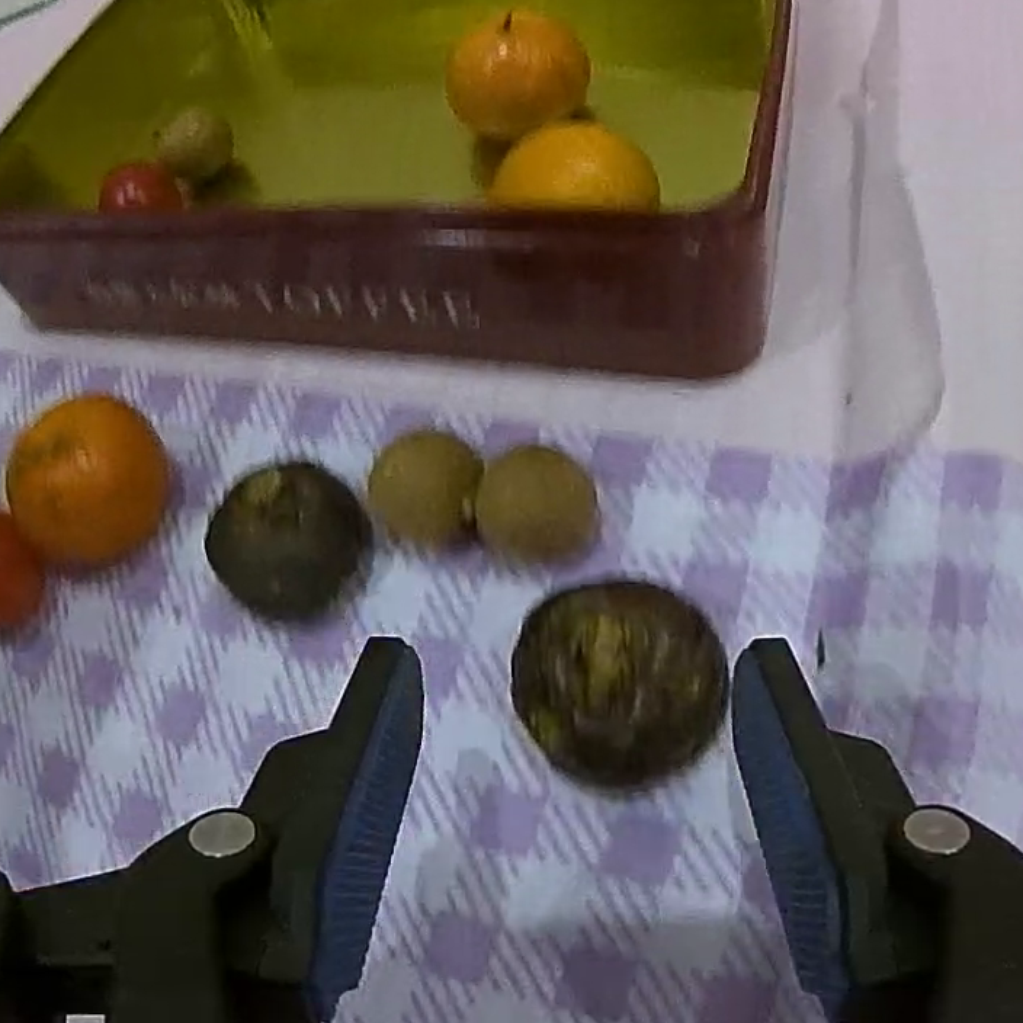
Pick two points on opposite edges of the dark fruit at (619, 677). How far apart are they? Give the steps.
Actual size ≈ 3.7 cm
Opposite edges: (619, 580), (619, 792)
Size in pixels = 792 − 580 = 212 px
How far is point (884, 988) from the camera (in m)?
0.062
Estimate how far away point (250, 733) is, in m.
0.170
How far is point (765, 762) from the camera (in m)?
0.098
